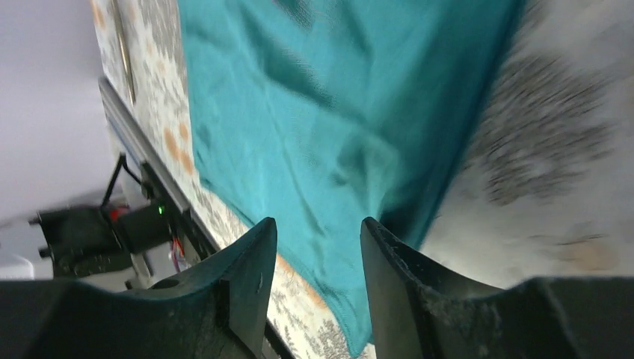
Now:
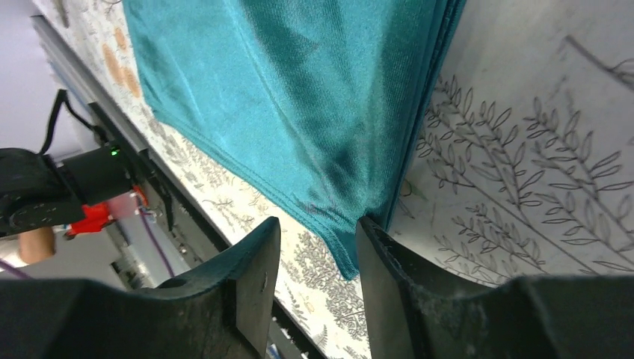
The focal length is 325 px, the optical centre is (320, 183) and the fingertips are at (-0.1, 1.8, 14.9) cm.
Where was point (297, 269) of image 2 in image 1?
[319, 345]
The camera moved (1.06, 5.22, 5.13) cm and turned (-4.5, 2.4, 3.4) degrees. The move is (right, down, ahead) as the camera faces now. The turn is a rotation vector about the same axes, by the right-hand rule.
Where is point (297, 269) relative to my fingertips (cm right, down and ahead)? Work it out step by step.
Same point in image 1: (319, 345)
Lens distortion: small
Without the rotation = (319, 345) rotated by (4.5, -2.4, -3.4) degrees = (314, 315)
Disparity in y = 315 - 269 = 46 px
Pixels from centre = 315 - 183 = 132 px
Depth = (focal length * move down - pixels from centre * move ahead) / disparity = (325 * 5.22 - 132 * 5.13) / 46 = (1696.5 - 677.16) / 46 = 1019.34 / 46 = 22.2 cm
Right of the camera = (x - centre x) * depth / focal length = (297 - 320) * 22.2 / 325 = -1.6 cm
Down from the camera = (y - centre y) * depth / focal length = (269 - 183) * 22.2 / 325 = 5.9 cm
Offset = (right, down, depth) - fingertips = (-1.6, 5.9, 22.2) - (-0.1, 1.8, 14.9) = (-1.5, 4.1, 7.3) cm
Between the fingers? no
